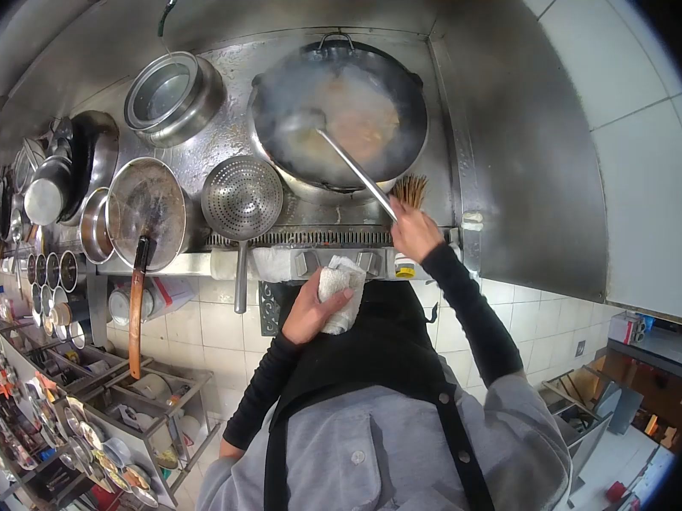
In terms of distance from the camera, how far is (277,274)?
2.346 feet

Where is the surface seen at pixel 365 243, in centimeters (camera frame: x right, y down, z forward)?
(7.4, -3.8, 79.9)

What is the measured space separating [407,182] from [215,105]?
691 millimetres

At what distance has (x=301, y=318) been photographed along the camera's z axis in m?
0.37

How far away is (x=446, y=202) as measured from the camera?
2.603 feet

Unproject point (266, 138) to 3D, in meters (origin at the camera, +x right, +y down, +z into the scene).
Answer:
(-0.167, -0.274, 0.547)

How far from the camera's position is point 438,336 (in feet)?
5.08

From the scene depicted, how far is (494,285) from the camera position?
1535mm

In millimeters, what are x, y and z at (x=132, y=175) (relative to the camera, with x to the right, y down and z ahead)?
(-537, -216, 497)

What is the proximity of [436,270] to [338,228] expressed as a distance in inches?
16.08

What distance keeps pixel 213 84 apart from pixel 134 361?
36.72 inches

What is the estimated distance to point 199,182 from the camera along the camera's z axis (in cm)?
75.9

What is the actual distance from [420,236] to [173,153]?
2.811 feet

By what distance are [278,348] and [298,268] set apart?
0.35 m

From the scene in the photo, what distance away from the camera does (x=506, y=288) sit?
5.086ft

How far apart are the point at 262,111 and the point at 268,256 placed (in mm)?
385

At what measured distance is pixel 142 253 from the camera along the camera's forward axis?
52.5cm

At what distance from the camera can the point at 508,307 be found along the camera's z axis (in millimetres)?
1555
